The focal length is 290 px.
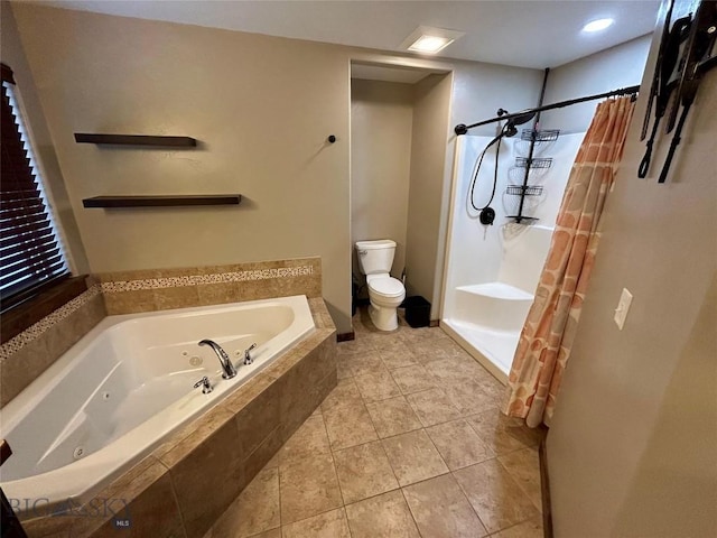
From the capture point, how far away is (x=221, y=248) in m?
2.11

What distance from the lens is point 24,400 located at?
50.6 inches

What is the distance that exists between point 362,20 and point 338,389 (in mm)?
2289

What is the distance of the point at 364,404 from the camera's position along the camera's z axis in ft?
6.28

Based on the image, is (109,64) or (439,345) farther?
(439,345)

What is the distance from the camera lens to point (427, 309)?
111 inches

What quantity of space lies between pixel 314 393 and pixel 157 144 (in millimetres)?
1807

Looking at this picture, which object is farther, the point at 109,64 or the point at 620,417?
the point at 109,64

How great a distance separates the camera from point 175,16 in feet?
5.20

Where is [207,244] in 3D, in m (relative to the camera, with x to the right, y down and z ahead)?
(-1.08, -0.17, 2.07)

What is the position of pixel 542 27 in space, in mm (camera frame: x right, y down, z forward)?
(1070, -1401, 1673)

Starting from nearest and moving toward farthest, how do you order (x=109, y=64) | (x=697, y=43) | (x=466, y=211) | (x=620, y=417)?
1. (x=697, y=43)
2. (x=620, y=417)
3. (x=109, y=64)
4. (x=466, y=211)

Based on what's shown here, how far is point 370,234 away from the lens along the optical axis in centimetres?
310

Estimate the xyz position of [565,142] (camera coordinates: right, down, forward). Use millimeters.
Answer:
(1633, -996, 2277)

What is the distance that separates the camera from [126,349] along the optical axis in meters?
1.88

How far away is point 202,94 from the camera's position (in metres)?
1.79

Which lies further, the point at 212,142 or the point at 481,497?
the point at 212,142

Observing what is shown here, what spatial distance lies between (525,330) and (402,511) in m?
1.11

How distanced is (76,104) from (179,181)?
610mm

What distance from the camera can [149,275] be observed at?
2.01 m

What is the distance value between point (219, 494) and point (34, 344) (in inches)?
46.0

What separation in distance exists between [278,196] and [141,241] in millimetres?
958

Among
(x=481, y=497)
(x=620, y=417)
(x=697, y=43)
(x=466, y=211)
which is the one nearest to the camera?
(x=697, y=43)
